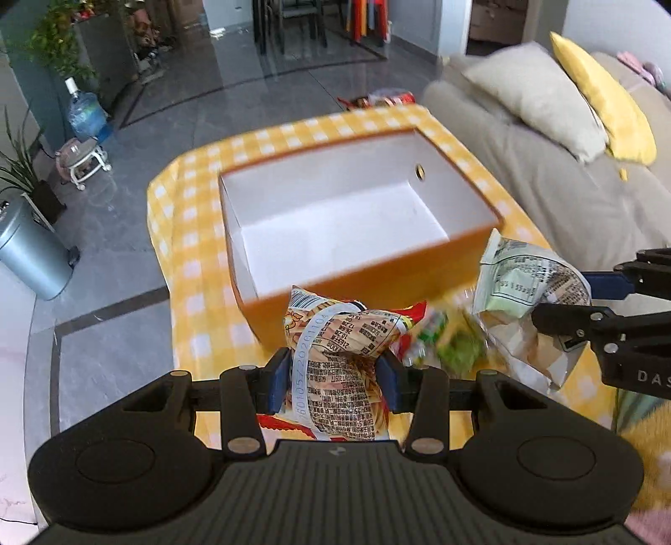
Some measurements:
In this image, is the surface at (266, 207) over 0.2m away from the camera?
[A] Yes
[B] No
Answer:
[A] Yes
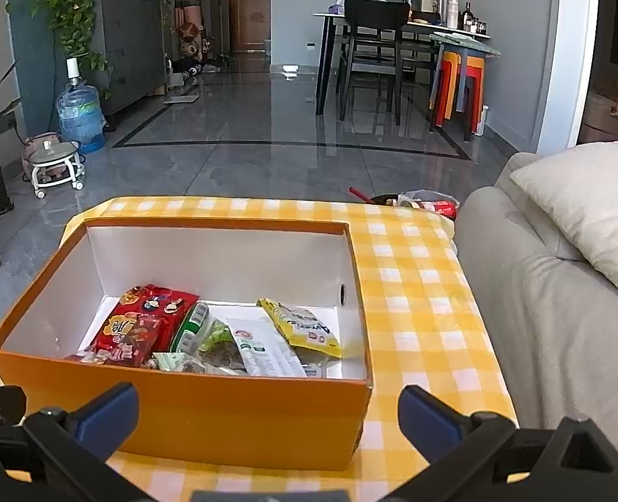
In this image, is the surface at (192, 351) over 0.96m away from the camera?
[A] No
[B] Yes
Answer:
[A] No
